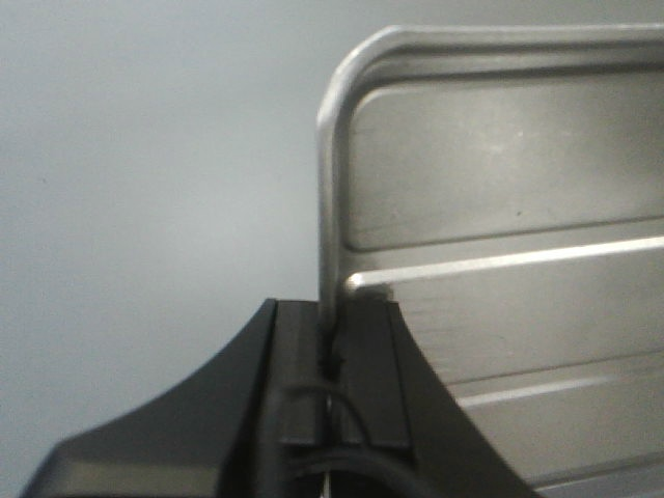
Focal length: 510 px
From the viewpoint of this photo, the point at (610, 141) is 14.3 centimeters away.
Looking through the camera, the point at (361, 316) is about 10.8 centimeters away.
The point at (626, 52) appears at a camera distance of 13.4 centimeters.
The distance from the camera to the point at (325, 411) comes out to 8.5 centimeters.
